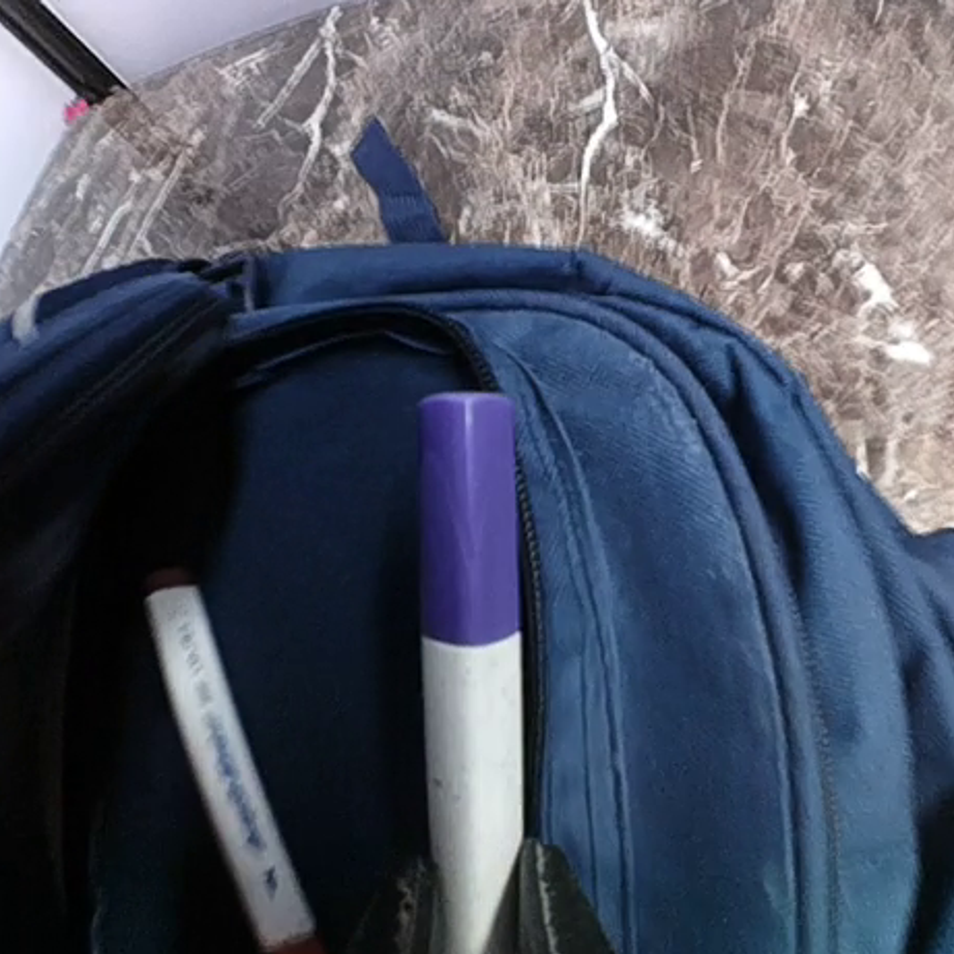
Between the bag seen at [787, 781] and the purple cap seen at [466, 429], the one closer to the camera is the purple cap.
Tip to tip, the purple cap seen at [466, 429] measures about 1 inch.
